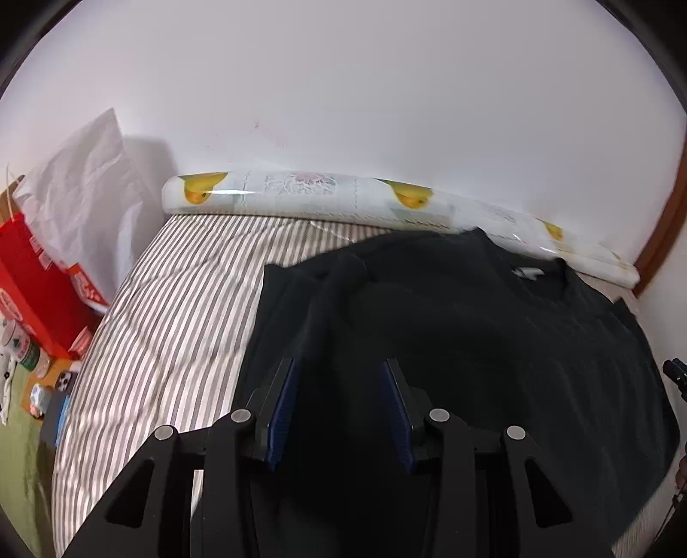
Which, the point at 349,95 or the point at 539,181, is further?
the point at 539,181

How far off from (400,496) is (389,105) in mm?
341

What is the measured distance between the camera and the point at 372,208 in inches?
10.58

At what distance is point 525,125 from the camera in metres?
0.219

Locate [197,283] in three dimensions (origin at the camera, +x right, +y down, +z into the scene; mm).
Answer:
(-128, -12, 213)

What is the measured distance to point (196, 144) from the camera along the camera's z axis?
26.1 centimetres

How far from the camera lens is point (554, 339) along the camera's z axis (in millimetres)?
187

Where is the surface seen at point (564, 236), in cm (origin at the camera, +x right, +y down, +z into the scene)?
(34.3, -9.3, 28.9)

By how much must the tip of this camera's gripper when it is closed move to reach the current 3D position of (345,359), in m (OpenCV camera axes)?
(0.003, 0.002, 0.025)

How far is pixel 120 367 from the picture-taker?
15.1 centimetres

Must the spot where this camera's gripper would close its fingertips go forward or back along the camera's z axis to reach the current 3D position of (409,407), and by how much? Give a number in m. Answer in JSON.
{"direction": "back", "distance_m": 0.048}

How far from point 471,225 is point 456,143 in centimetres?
10.3

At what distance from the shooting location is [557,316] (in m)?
0.216

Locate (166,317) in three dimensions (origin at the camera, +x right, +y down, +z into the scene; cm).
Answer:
(-14.5, 1.7, 18.6)

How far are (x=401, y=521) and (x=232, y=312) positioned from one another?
0.186m

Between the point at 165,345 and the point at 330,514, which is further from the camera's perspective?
the point at 165,345

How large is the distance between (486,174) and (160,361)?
405 mm

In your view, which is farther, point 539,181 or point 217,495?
point 539,181

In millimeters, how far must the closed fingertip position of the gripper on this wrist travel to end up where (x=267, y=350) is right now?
53

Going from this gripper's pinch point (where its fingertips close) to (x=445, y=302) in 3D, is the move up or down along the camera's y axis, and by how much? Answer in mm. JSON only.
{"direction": "up", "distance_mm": 31}

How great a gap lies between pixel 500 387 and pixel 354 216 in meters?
0.215

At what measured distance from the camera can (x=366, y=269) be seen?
205 mm

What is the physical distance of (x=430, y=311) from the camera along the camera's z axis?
0.602ft

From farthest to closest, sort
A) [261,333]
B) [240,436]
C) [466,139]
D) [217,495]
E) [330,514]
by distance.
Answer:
[466,139], [261,333], [330,514], [240,436], [217,495]

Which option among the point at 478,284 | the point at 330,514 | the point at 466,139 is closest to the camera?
the point at 330,514

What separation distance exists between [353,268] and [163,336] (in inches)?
6.36

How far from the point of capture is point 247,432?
7.1 cm
